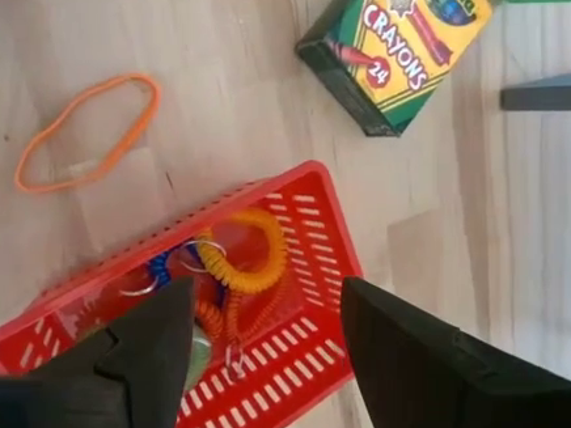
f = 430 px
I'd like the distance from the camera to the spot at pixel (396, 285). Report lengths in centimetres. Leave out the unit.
30.5

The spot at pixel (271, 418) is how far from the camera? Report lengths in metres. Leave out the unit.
0.207

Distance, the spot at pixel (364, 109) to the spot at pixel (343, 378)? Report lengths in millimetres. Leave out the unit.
144

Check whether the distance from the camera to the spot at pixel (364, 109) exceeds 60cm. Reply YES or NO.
NO

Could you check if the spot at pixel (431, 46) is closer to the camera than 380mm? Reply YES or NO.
YES

